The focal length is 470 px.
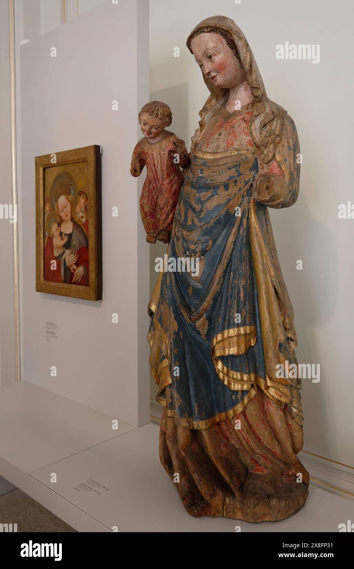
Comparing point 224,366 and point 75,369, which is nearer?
point 224,366

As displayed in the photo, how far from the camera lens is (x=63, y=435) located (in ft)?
9.52

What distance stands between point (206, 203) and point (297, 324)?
1.16 m

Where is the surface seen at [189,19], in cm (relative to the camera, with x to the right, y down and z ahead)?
(8, -176, 309)

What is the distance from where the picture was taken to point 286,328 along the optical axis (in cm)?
190

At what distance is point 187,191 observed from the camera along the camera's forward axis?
191 cm

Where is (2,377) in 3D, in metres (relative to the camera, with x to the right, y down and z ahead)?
(-1.69, 0.90, 4.50)

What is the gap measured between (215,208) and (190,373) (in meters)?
0.69

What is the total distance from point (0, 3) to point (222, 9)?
95.2 inches

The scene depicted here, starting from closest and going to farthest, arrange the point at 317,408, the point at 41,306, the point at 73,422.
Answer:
the point at 317,408 → the point at 73,422 → the point at 41,306

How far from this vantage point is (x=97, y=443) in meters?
2.78

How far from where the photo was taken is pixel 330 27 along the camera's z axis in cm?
239

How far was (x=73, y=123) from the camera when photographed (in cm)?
329

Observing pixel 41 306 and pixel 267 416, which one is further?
pixel 41 306

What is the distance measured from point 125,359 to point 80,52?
2.11m

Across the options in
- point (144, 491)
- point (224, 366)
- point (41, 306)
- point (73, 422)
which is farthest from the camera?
point (41, 306)

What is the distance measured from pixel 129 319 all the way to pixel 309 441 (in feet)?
4.30

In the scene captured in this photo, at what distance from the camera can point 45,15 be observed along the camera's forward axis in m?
4.14

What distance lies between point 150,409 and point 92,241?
1.42 m

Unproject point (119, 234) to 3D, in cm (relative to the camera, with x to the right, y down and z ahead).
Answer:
(-38, -33, 303)

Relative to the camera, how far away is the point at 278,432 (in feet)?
6.25

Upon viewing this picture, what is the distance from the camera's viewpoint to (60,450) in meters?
2.70

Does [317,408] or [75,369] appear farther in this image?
[75,369]
